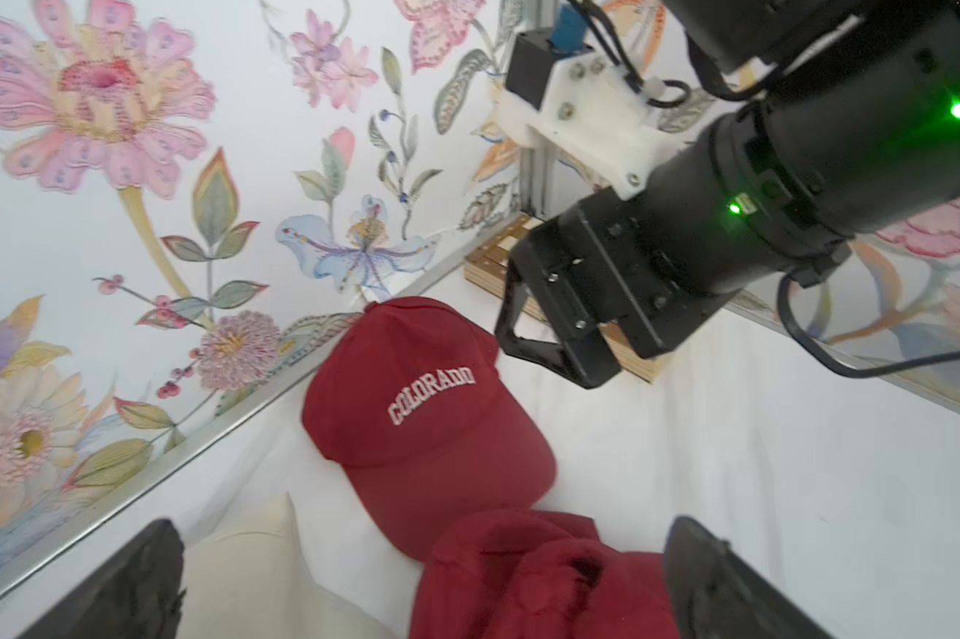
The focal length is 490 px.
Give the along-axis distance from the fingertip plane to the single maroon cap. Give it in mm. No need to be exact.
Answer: 252
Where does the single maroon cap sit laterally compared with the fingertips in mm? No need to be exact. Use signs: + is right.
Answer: -2
